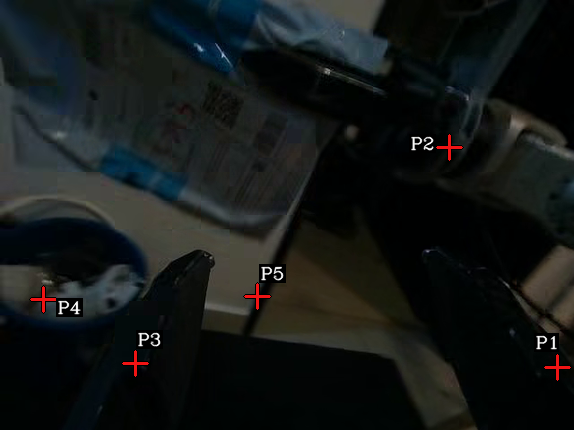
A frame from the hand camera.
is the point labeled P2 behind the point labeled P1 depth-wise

Yes

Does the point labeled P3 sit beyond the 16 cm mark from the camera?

No

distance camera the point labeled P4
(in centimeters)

76.1 cm

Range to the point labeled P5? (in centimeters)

95.8 cm

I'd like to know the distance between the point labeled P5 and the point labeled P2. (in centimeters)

82.5 cm

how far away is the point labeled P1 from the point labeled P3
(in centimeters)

7.5 cm

